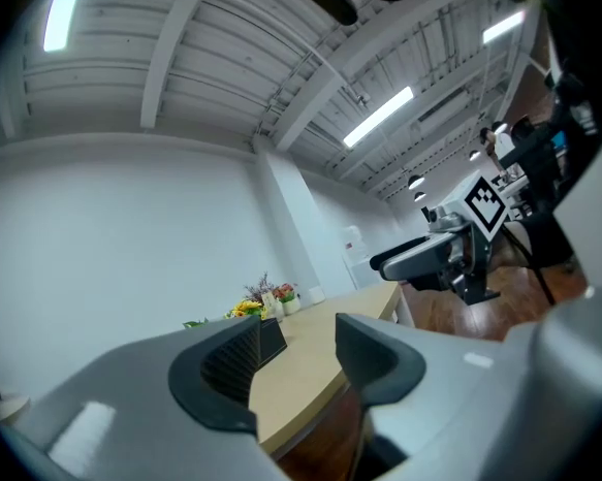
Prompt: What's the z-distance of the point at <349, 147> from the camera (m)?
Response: The depth is 2.22 meters.

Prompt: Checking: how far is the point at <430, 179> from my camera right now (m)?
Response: About 4.65 meters.

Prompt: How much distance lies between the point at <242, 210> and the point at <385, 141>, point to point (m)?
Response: I get 3.45 meters.

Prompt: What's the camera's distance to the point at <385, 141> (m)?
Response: 2.92 meters.

